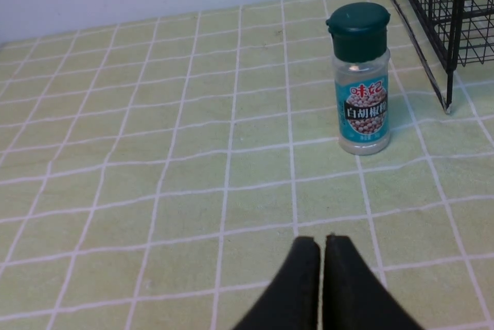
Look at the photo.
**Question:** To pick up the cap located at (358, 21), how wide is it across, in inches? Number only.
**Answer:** 1.3

